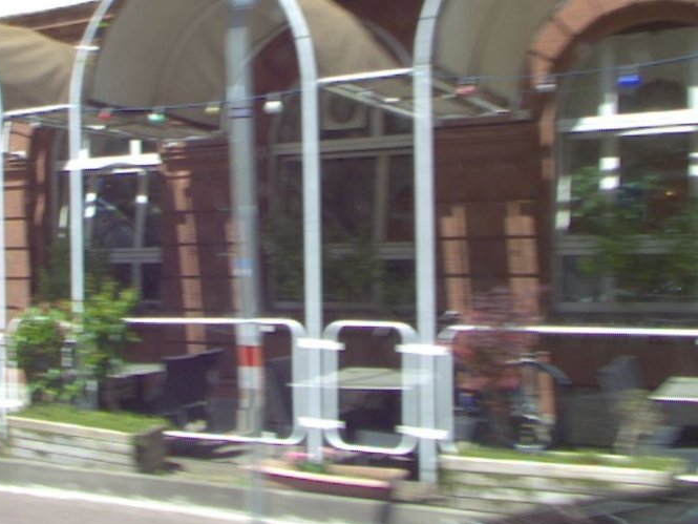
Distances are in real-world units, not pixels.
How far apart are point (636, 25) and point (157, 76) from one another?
3849 millimetres

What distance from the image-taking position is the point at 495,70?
785 cm

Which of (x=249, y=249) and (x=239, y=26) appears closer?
(x=239, y=26)

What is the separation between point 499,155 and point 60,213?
4960mm

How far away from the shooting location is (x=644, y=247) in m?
8.60

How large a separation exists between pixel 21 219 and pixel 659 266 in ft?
20.8

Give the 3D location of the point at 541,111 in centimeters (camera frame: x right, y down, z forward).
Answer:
(153, -118, 886)

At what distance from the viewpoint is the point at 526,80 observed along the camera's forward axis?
28.9ft

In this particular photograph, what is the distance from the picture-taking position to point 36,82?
826cm

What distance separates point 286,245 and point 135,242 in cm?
197

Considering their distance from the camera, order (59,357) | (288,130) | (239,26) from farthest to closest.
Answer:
(288,130) → (59,357) → (239,26)

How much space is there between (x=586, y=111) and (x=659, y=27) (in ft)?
3.10

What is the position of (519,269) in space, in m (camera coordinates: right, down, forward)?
(1.36, 0.06, 8.84)

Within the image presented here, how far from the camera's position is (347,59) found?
7.53 m

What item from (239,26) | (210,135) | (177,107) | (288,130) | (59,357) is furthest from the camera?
(288,130)

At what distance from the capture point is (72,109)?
7493 millimetres

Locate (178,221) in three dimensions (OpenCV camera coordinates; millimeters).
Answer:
(-1692, -394, 10076)

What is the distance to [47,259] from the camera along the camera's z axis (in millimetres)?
10892

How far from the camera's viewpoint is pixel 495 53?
7666 mm

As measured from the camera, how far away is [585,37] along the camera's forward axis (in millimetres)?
8757

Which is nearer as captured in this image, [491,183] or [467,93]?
[467,93]

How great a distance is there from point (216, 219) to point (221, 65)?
5.02ft

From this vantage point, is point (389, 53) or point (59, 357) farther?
point (389, 53)
